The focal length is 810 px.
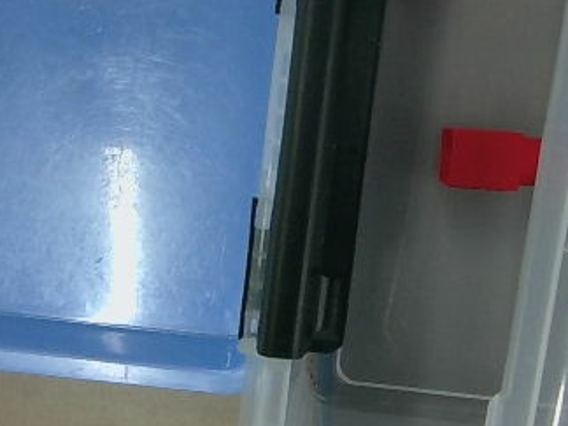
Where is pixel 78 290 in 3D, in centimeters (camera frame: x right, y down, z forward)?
(-11.8, 4.4, 47.5)

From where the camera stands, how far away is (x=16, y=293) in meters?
0.477

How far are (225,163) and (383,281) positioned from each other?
113 millimetres

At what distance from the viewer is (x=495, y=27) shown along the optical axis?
1.454 ft

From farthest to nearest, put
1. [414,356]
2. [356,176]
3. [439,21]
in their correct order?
[414,356] > [439,21] > [356,176]

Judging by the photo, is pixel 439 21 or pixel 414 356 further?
pixel 414 356

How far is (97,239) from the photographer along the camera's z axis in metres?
0.470

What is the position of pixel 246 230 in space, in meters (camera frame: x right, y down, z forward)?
(-0.021, 0.010, 0.467)

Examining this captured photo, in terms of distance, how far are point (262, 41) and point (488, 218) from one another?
0.163 meters

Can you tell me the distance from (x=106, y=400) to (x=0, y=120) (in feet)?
0.566

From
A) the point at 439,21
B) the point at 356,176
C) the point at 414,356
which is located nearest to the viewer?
the point at 356,176

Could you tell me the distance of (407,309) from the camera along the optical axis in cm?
47.0

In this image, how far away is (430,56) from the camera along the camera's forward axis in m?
0.447

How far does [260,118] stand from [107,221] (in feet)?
0.346

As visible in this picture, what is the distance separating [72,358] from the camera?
1.507ft

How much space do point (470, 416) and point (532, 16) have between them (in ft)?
0.767

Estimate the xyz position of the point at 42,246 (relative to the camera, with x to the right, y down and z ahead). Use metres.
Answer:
(-0.138, 0.019, 0.472)

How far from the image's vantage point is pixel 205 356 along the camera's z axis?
0.469 metres

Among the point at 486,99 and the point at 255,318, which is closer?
the point at 255,318

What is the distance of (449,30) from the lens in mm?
444

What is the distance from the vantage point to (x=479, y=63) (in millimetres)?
447

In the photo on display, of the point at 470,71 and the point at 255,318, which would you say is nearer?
the point at 255,318

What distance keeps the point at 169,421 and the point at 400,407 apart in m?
0.136
